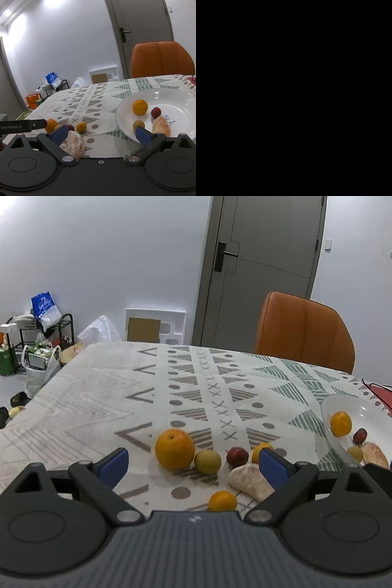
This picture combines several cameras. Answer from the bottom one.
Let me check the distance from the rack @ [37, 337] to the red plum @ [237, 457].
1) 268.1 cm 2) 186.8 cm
2) 186.8 cm
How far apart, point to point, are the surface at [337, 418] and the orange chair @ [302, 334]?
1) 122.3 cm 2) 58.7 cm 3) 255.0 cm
2) 58.7 cm
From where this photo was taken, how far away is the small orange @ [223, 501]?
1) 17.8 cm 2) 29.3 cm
1) 17.8 cm
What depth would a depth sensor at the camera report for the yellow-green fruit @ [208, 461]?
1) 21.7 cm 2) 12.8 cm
1) 21.7 cm
